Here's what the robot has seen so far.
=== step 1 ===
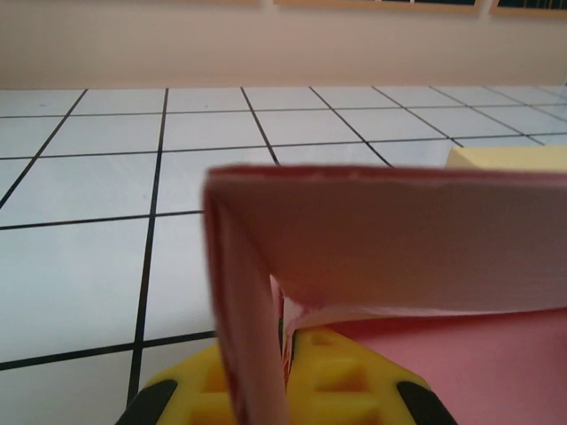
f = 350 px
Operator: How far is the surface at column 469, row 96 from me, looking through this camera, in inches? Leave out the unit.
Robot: 20.3
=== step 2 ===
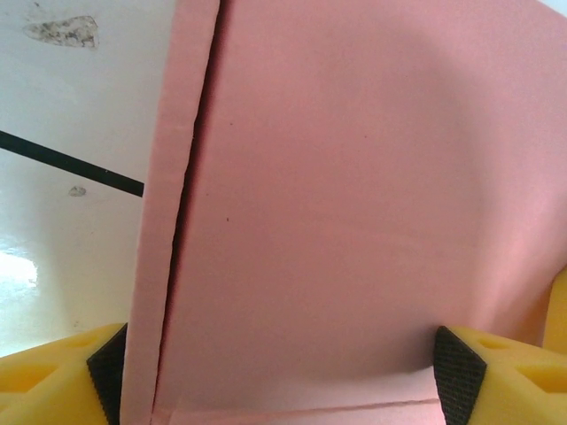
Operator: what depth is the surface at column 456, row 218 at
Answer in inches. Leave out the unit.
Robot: 3.5
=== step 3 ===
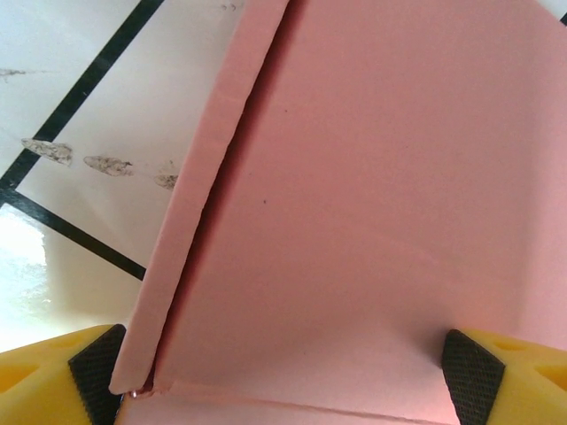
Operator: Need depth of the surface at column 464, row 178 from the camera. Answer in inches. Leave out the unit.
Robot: 4.4
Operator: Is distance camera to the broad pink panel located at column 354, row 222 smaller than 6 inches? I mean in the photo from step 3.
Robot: yep
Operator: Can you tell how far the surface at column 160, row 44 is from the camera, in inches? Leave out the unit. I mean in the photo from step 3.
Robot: 3.5
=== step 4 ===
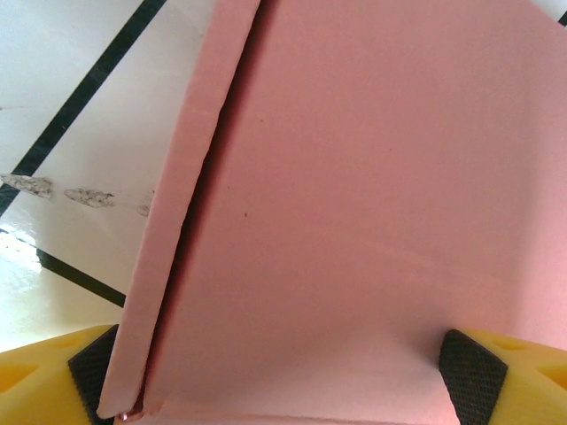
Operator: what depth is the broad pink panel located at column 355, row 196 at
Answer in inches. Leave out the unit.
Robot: 3.7
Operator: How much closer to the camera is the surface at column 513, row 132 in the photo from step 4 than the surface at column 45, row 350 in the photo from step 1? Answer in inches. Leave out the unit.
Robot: 1.5
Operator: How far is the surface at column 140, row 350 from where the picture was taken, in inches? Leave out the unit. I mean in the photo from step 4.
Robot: 2.8
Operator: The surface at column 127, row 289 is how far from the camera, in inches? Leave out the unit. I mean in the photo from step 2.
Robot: 4.0
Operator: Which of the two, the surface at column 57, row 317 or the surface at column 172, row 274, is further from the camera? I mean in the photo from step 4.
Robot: surface at column 57, row 317
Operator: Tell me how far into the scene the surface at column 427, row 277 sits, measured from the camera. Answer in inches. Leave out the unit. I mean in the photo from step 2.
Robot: 3.7
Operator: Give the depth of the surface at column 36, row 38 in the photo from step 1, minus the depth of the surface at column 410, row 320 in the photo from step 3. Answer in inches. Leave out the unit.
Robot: 13.0
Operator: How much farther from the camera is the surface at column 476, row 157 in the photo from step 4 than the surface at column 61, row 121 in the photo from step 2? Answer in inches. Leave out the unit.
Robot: 0.8
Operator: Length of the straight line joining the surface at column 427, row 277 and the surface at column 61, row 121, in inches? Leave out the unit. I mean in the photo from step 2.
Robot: 4.0
